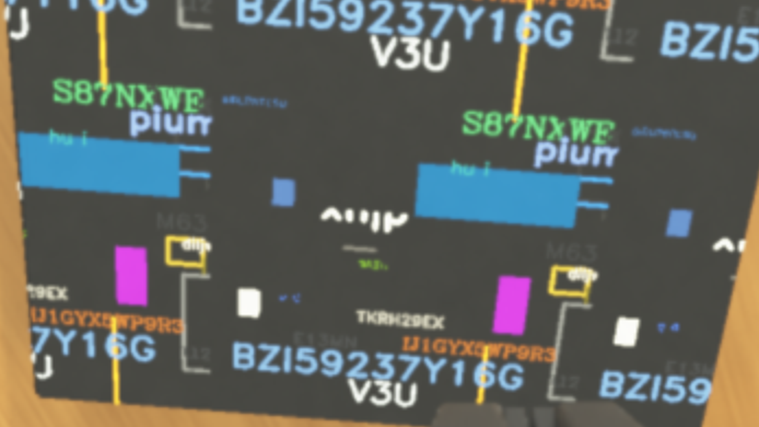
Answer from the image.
Operator check: the point at [674, 7] left or right of TCP?
Answer:
Easy: right.
Would the point at [674, 7] remain out ahead of the end effector after it moves 12 cm forward? Reply YES or NO.
Answer:
NO.
Which direction along the image's vertical axis must the gripper shift to point at the point at [674, 7]?
Answer:
Up, in the image.
